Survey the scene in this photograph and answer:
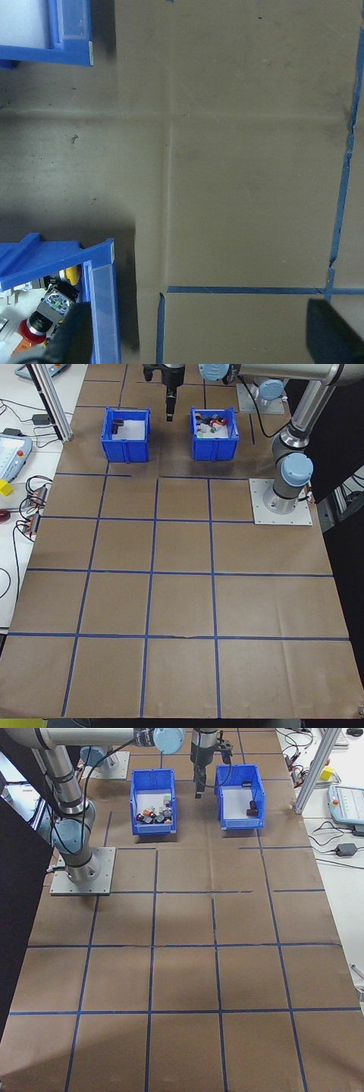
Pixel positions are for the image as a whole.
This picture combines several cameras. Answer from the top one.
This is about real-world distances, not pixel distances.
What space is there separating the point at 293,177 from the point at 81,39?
31.0 centimetres

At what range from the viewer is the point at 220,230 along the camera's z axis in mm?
479

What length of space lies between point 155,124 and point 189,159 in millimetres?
62

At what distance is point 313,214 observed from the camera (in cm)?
48.1

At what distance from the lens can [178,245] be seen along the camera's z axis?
1.580ft

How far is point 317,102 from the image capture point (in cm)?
44.8

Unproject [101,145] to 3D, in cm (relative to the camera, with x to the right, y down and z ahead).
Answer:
(-10.3, -4.6, 44.7)

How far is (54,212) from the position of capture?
46.3cm

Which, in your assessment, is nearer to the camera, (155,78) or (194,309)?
(155,78)

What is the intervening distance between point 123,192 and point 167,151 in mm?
81

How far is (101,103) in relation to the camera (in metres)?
0.435

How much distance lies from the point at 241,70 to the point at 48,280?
0.356 metres

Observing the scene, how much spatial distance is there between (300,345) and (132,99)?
430mm

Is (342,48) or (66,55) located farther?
(342,48)

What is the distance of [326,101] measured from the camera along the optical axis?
448 mm

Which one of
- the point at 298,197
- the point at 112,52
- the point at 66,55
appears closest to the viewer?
the point at 66,55

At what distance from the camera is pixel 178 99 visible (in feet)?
1.439

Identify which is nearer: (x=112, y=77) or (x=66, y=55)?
(x=66, y=55)

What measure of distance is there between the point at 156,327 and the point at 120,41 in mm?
392

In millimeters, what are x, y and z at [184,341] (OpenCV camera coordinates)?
(4, 234, 515)

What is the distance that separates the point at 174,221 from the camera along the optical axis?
1.554 ft

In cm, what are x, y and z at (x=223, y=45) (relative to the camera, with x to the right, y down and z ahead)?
(5.0, -16.6, 42.7)

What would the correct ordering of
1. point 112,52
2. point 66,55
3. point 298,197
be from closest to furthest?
point 66,55 → point 112,52 → point 298,197
